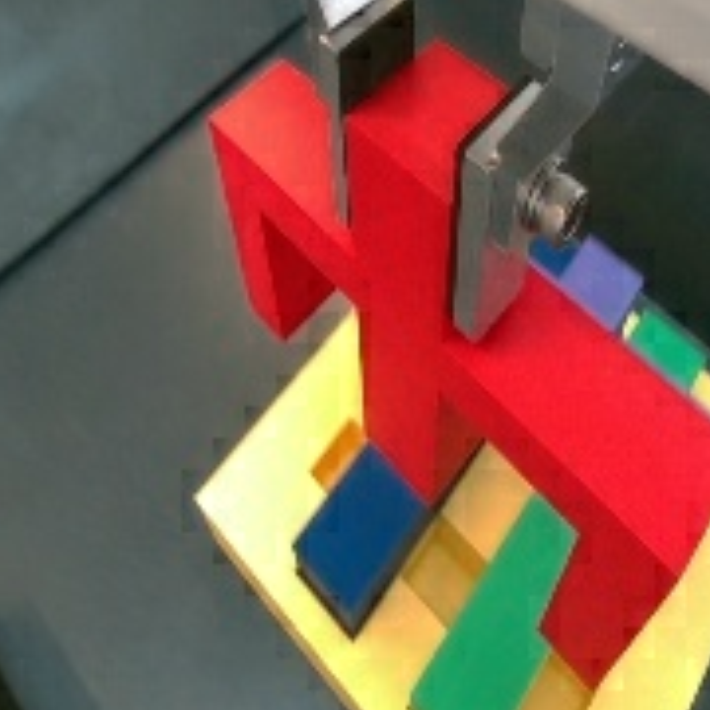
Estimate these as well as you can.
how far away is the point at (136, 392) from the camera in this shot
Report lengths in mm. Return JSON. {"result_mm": 411}
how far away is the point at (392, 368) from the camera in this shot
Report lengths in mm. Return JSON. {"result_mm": 172}
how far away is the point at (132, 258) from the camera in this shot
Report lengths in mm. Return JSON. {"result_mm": 457}
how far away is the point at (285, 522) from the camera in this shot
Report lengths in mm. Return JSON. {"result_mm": 313}
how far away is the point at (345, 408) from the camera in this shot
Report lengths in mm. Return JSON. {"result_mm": 339}
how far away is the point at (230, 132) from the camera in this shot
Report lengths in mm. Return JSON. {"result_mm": 185}
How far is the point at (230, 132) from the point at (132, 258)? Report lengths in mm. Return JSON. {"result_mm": 299}
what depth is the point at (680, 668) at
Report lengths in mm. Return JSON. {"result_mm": 274}
